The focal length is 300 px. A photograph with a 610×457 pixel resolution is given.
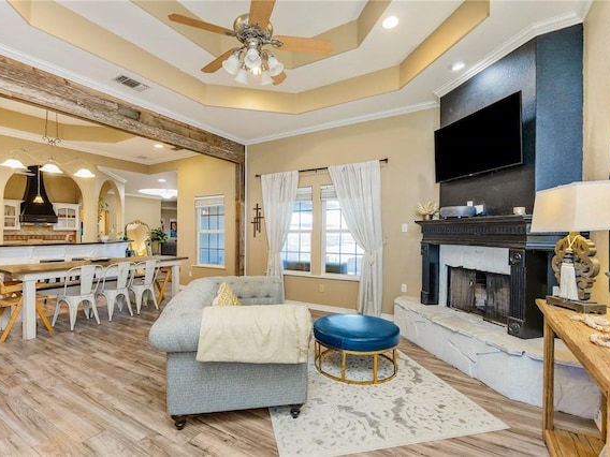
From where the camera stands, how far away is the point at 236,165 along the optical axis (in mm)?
5705

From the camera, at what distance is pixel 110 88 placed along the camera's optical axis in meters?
3.57

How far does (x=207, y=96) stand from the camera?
415 centimetres

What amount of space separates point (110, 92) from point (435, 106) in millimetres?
4209

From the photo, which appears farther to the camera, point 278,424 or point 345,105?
point 345,105

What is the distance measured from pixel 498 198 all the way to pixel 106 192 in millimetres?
10326

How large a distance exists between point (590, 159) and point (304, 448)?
3.06 metres

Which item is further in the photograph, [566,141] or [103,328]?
[103,328]

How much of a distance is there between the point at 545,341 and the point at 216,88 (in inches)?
177

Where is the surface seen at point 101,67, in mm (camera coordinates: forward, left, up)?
(3152, 2210, 1750)

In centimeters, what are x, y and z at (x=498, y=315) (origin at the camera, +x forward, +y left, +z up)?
(311, -199, -90)

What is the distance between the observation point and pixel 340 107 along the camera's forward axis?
428 cm

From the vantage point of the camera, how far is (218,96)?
4.18m

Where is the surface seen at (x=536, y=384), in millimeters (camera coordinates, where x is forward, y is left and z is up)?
(2344, -1780, -1206)

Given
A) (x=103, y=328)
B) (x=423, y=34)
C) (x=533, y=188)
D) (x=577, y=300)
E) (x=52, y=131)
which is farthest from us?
(x=52, y=131)

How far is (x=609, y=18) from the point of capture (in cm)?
222

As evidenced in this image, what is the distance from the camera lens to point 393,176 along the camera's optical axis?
4366mm

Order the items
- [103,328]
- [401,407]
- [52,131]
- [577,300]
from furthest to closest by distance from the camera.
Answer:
[52,131] > [103,328] > [401,407] > [577,300]

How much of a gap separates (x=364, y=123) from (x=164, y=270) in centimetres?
464

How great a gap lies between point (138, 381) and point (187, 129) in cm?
361

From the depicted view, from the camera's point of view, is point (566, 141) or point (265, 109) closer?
point (566, 141)

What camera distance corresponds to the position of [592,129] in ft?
8.05

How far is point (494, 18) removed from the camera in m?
2.54
